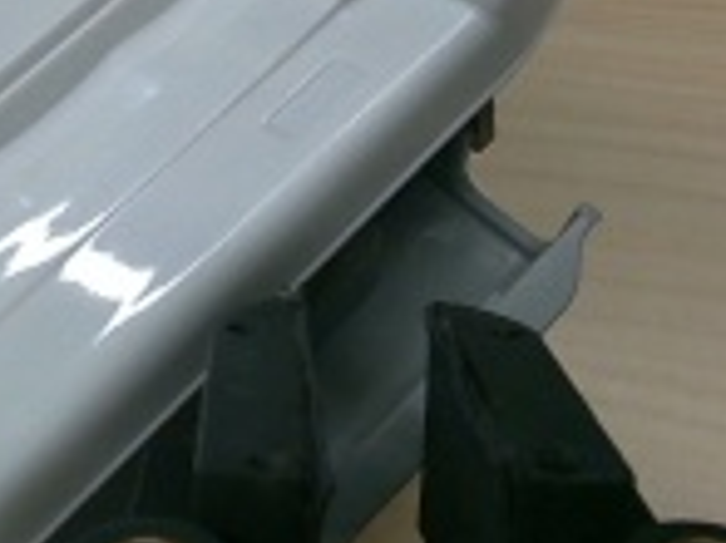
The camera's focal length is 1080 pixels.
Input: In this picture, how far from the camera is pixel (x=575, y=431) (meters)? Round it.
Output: 0.08 m
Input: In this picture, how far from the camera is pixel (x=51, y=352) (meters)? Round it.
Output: 0.10 m
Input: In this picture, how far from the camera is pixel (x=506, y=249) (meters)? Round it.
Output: 0.17 m
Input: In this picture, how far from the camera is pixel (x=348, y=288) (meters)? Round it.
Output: 0.16 m
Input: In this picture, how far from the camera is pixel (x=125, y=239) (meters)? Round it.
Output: 0.11 m
